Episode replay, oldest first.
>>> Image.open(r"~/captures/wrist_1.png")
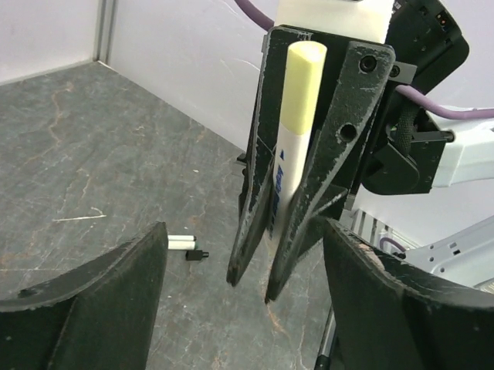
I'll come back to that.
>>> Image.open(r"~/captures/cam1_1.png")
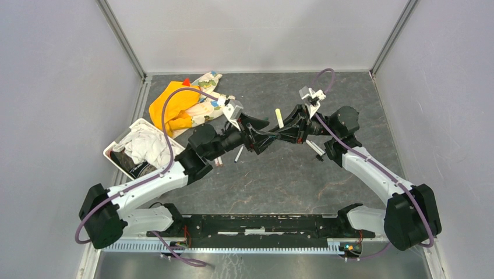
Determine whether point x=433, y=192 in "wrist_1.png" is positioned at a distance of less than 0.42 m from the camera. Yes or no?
No
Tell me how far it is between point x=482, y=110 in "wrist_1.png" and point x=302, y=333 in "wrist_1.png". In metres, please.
~0.367 m
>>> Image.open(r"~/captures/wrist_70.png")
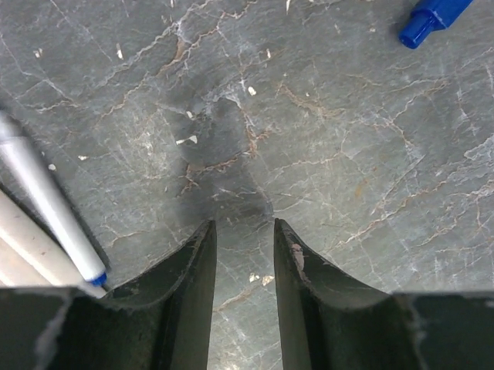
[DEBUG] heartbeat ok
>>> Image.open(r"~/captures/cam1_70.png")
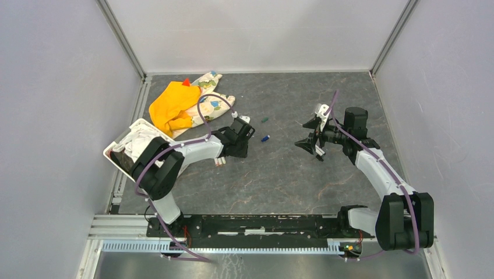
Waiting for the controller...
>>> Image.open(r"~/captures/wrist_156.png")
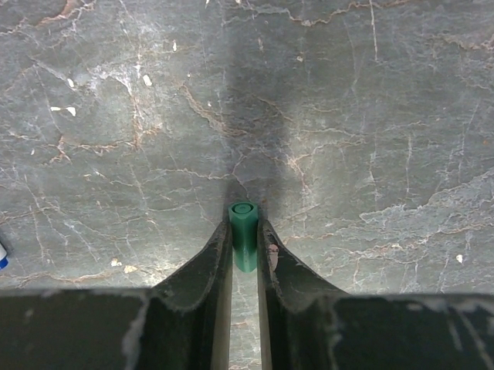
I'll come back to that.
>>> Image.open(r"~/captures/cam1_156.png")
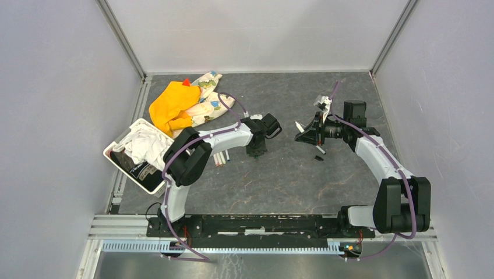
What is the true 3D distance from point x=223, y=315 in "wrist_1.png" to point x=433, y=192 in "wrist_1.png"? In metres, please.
~0.498 m
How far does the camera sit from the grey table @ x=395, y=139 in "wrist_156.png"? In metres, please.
~0.132 m
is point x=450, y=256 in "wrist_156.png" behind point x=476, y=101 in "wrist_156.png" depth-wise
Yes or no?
Yes
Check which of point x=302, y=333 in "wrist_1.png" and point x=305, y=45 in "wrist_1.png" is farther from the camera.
Point x=302, y=333 in "wrist_1.png"
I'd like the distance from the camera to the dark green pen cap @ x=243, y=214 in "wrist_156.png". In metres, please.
~0.138 m
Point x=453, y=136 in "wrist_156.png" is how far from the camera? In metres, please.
~0.132 m
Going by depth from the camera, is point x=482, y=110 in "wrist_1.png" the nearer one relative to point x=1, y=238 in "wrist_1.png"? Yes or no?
Yes
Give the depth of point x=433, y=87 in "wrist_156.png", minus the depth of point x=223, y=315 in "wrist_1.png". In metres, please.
-0.335 m
